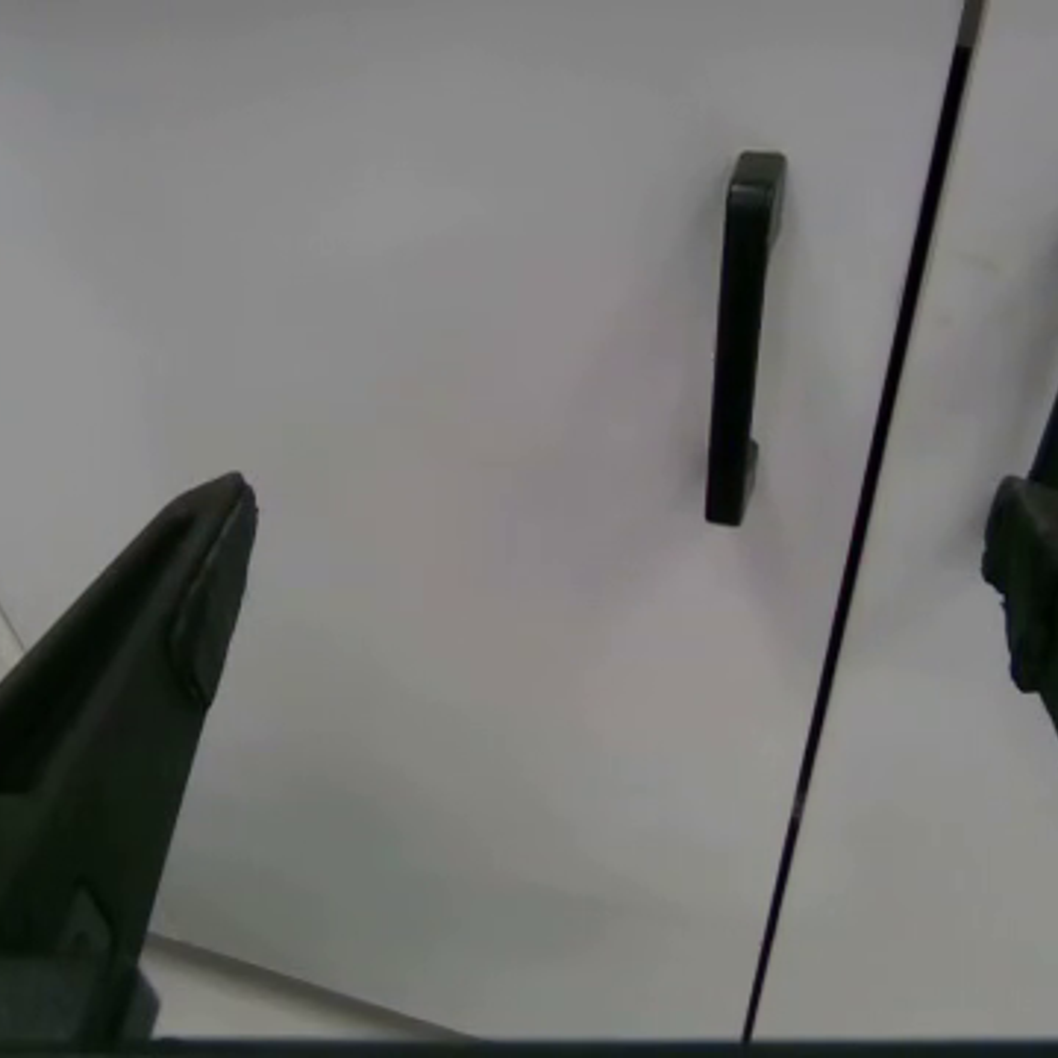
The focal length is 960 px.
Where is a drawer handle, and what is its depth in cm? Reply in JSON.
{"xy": [756, 186], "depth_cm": 21.4}
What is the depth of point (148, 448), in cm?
36.0
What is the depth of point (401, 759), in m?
0.445
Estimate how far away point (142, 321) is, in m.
0.322
